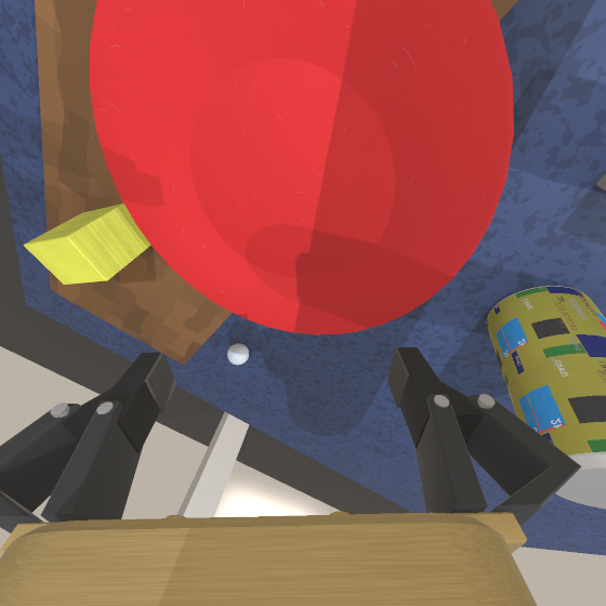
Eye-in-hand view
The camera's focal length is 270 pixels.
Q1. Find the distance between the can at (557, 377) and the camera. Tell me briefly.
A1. Roughly 5.9 in.

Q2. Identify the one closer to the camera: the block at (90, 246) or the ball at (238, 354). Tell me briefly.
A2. The block.

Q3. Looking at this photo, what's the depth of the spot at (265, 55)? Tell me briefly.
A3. 5.6 in.

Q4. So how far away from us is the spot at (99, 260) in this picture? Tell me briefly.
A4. 8.4 in from the camera.

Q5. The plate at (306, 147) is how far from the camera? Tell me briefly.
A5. About 6.6 in.

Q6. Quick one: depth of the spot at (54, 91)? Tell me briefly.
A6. Maybe 7.3 in.

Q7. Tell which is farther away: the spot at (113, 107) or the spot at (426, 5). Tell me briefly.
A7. Farther: the spot at (113, 107)

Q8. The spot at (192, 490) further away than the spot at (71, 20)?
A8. yes

